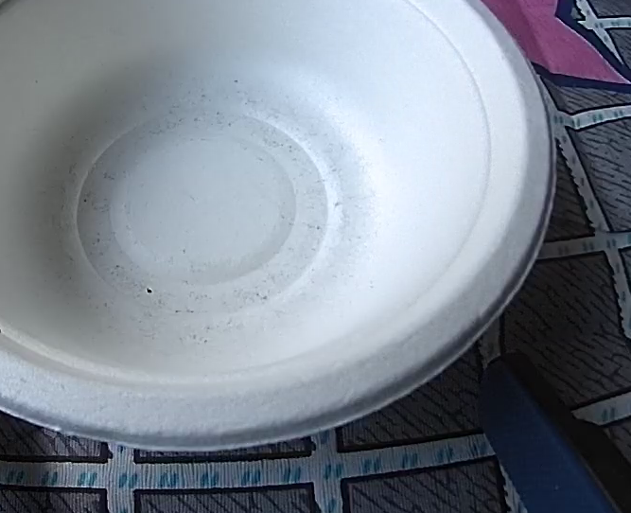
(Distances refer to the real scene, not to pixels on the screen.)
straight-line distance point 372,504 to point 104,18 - 12.6cm
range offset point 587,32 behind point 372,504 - 7.3cm
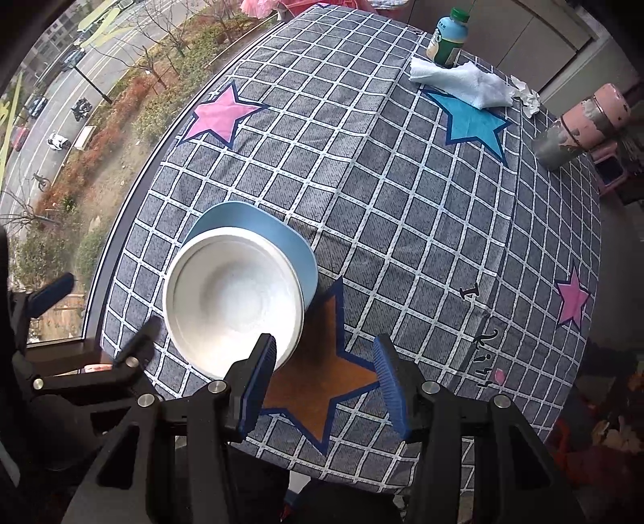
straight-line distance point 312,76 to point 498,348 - 45.5cm
